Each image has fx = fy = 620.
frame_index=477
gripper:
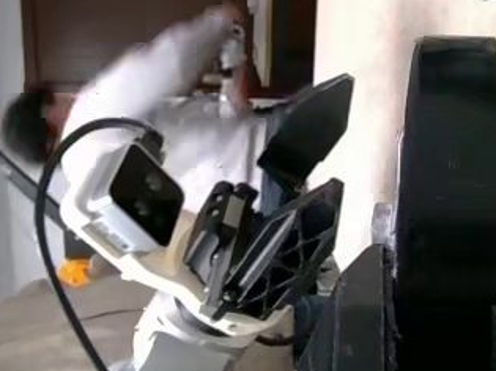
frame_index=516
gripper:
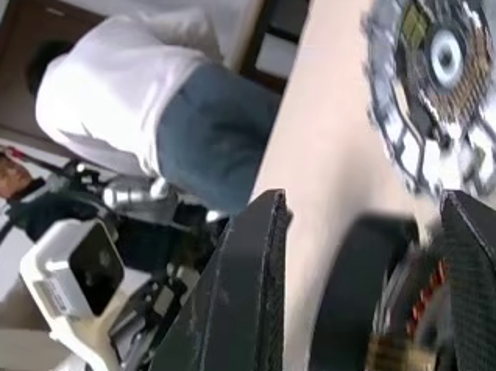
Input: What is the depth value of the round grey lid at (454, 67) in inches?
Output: approx. 7.0 inches
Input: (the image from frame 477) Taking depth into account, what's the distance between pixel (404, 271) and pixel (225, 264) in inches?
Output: approx. 8.6 inches
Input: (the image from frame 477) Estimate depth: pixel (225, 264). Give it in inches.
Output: approx. 11.4 inches
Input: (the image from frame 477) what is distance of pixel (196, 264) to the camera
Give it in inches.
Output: approx. 12.1 inches
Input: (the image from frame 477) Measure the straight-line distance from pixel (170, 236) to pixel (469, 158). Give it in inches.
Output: approx. 9.9 inches
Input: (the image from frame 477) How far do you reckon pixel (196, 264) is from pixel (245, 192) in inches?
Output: approx. 1.7 inches
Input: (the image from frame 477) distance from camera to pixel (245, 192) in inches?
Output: approx. 12.6 inches
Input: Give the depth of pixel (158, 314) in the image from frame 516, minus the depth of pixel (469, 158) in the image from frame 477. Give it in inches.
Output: 10.4 inches
